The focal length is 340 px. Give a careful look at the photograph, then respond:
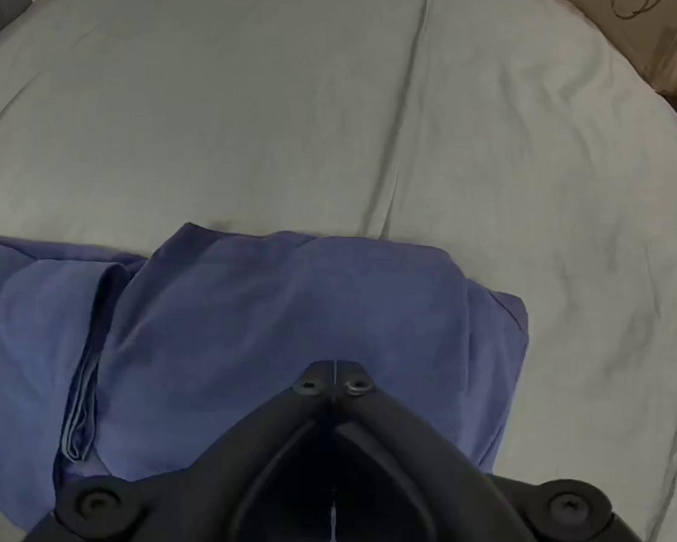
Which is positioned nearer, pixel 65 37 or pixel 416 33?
pixel 416 33

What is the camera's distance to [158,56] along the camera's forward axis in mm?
294

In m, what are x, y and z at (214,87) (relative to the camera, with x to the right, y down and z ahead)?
(-0.113, -0.162, 0.266)

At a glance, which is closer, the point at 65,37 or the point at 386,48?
the point at 386,48

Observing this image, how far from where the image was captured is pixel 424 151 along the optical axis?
0.235 metres

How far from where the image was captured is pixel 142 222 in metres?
0.206

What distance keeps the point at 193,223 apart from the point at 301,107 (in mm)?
129

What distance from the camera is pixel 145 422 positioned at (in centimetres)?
17.1

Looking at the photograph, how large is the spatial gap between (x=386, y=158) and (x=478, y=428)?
0.184 m

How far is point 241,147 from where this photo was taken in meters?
0.234

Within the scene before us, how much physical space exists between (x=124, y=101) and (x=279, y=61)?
0.158 metres

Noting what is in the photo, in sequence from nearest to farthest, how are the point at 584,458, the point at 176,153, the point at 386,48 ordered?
the point at 584,458, the point at 176,153, the point at 386,48

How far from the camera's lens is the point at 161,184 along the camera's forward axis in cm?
22.0

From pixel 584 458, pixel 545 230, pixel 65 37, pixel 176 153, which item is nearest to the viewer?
pixel 584 458

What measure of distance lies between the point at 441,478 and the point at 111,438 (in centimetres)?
19.9

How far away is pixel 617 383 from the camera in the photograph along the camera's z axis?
165 millimetres

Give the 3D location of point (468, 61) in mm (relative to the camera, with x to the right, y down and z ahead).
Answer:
(136, -210, 291)

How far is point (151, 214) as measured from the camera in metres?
0.209

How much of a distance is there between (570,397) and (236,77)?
0.356m

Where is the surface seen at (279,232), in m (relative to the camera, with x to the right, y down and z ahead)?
(-0.035, -0.023, 0.204)

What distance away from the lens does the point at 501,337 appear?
188 millimetres

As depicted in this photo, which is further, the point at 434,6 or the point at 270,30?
the point at 434,6

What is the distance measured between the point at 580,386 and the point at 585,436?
0.031m
